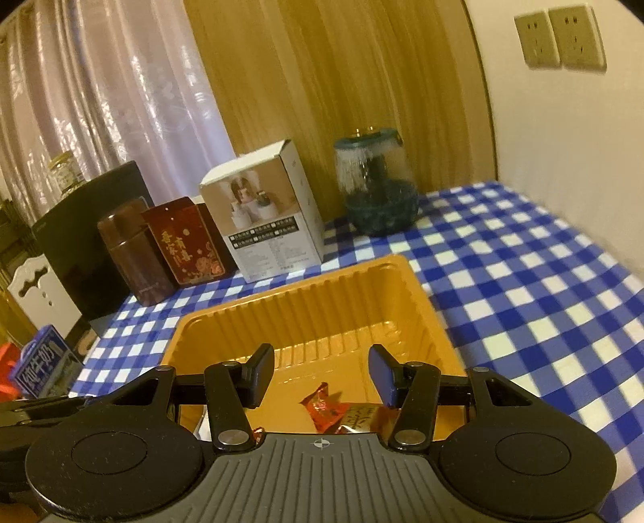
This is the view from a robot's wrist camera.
Query: In this image, which is closer: the spot at (x=549, y=431) or the tray at (x=306, y=318)?
[A] the spot at (x=549, y=431)
[B] the tray at (x=306, y=318)
Result: [A]
Query: What's the distance to the red candy at (x=323, y=407) from the camera position?
[A] 49.7 cm
[B] 24.1 cm
Result: [B]
Query: Of the gold-lettered packet at (x=358, y=421) and the spot at (x=304, y=307), which one is farther from the camera?
[A] the gold-lettered packet at (x=358, y=421)
[B] the spot at (x=304, y=307)
Result: [B]
Query: Is it the case that the spot at (x=518, y=150) is closer to the camera than the spot at (x=456, y=292)?
[A] Yes
[B] No
Result: [B]
Query: how far away is the spot at (x=245, y=225) from the camera in this shot
[A] 43.9 cm
[B] 21.3 cm
Result: [A]
Query: In terms of distance to the camera, which is greater: the spot at (x=225, y=84) or the spot at (x=420, y=200)?
[A] the spot at (x=225, y=84)
[B] the spot at (x=420, y=200)
Result: [B]
